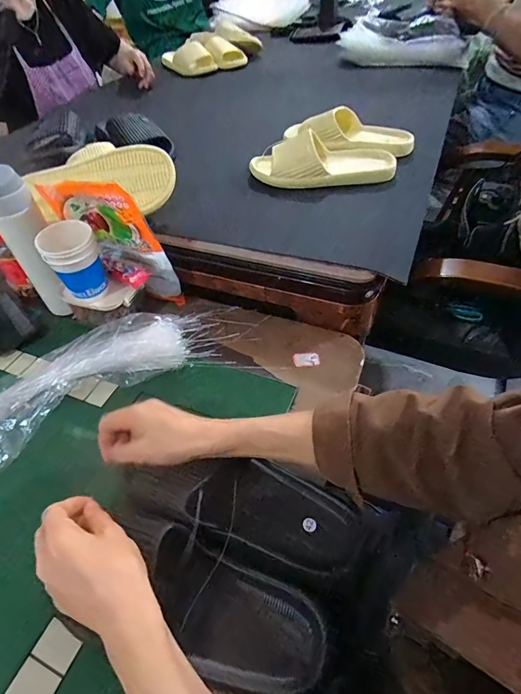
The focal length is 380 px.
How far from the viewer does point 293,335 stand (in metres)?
0.578

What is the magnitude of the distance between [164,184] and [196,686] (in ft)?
2.022

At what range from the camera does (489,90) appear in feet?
3.816

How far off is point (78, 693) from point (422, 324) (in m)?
0.897

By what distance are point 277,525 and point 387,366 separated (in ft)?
3.663

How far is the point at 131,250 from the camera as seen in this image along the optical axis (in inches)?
23.11

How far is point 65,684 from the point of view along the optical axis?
0.327 metres

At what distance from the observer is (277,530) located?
14.84 inches

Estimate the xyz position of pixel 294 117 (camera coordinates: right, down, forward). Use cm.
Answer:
(11.6, -79.2, 131.7)

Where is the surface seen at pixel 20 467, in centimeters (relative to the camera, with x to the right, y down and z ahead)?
(-29.0, 14.6, 46.3)

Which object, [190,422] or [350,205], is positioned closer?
[190,422]

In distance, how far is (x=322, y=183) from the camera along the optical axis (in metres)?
0.666

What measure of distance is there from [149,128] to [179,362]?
1.803 feet

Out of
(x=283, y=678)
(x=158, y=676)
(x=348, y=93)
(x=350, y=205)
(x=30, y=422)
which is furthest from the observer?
(x=348, y=93)

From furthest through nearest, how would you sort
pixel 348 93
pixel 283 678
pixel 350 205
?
1. pixel 348 93
2. pixel 350 205
3. pixel 283 678

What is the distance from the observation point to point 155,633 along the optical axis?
0.885 feet

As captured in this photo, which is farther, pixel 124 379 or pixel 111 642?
pixel 124 379

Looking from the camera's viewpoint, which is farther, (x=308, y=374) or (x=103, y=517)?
(x=308, y=374)

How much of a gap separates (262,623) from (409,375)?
119.8cm

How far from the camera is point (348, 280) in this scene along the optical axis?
0.526 m

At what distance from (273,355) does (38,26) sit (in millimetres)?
1200

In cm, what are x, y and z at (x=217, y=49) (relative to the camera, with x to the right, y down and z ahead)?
(-13.7, -94.8, 121.6)

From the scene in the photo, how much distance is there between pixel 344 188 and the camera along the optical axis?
66.5cm
